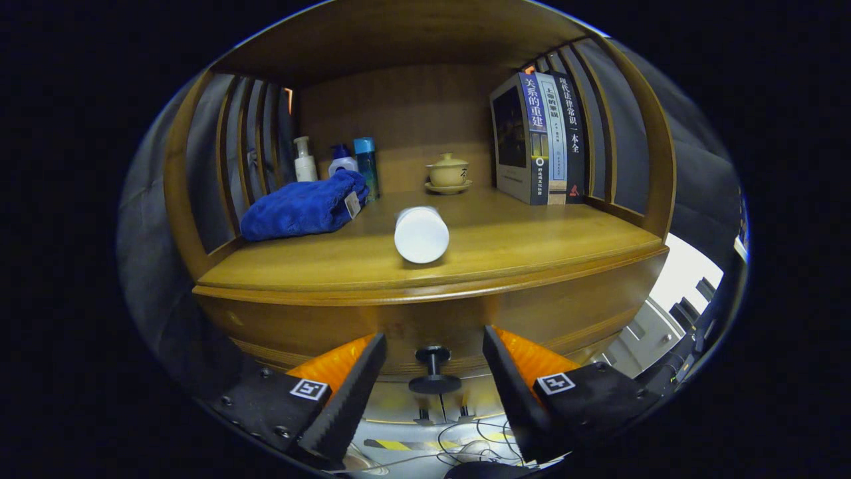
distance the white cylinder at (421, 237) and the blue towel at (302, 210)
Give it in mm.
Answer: It's about 176 mm.
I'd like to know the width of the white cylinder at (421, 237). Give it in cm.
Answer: 4 cm, roughly.
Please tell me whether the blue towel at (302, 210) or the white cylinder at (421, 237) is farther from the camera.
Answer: The blue towel, by depth.
